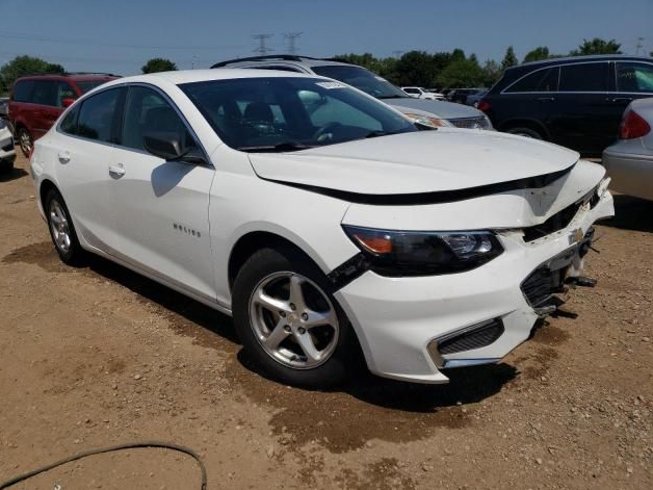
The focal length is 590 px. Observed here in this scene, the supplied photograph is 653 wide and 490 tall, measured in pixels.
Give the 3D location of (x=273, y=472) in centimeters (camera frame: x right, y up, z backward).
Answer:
(-22, -95, -247)

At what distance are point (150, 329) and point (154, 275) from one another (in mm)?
366

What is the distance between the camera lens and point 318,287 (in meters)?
2.73

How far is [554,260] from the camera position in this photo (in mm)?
2752

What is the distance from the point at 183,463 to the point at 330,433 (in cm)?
66

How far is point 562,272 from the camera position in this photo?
299 cm

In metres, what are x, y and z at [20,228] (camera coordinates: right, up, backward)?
(-3.50, 0.19, -6.77)

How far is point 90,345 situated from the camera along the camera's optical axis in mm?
3684

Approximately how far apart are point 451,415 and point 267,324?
3.41ft

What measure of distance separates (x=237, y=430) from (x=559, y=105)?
292 inches

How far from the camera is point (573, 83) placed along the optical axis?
8473 mm

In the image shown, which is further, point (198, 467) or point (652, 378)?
point (652, 378)

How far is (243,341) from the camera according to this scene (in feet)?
10.5

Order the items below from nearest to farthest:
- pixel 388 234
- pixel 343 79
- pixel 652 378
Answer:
pixel 388 234 < pixel 652 378 < pixel 343 79

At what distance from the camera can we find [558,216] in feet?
9.55

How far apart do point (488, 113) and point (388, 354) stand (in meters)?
7.31

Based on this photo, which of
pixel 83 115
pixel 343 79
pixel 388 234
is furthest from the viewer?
pixel 343 79

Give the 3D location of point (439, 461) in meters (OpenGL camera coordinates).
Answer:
(0.48, -0.91, -2.50)

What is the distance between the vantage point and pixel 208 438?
8.91 ft

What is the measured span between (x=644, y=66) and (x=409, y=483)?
7653 millimetres

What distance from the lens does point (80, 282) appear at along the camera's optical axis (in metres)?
4.82

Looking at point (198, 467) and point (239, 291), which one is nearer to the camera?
point (198, 467)
